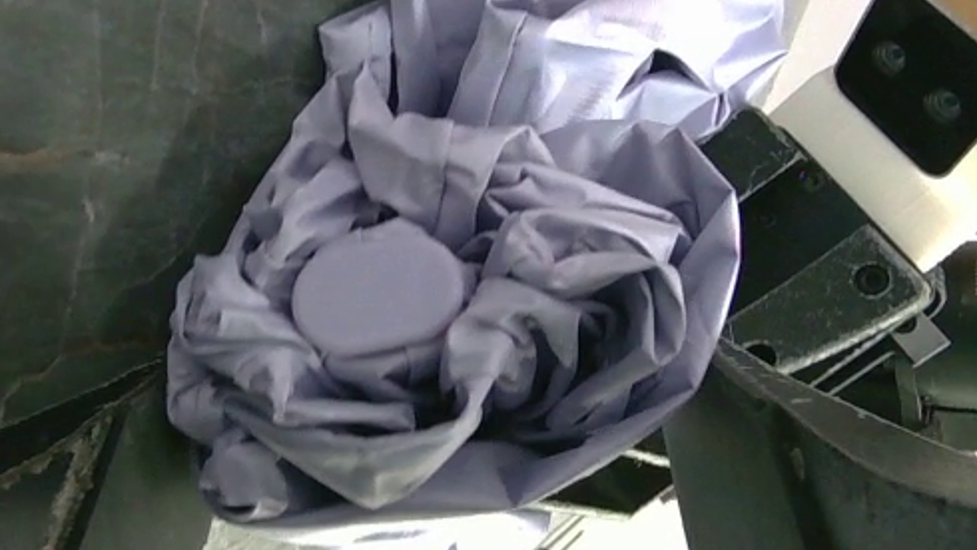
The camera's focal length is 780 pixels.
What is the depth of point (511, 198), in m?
0.12
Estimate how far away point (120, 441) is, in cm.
9.7
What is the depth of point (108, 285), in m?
0.12
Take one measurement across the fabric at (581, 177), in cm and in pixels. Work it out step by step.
Physical size ≈ 7.8 cm
Opposite edges: (325, 52), (737, 254)
Apparent size = sqrt((737 - 325)^2 + (254 - 52)^2) = 459 px
